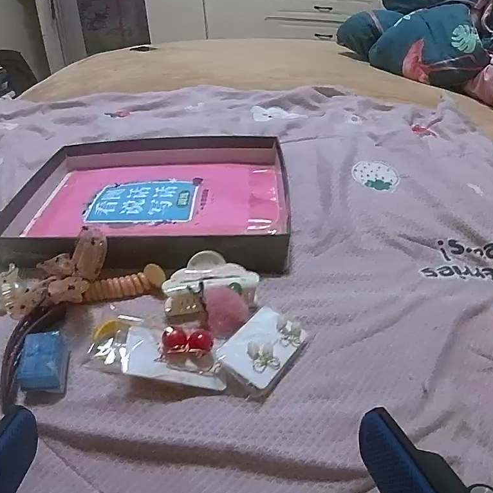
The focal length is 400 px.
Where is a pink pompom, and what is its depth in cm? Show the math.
Location: (226, 306)
Edge pixels: (224, 287), (230, 336)
Size in the image = sqrt((230 - 224)^2 + (336 - 287)^2) = 49 px
Physical size: about 3.6 cm
Depth = focal length * physical size / size in the image = 400 * 3.6 / 49 = 29.4 cm
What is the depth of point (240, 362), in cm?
25.5
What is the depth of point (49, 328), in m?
0.313
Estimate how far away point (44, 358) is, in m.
0.262
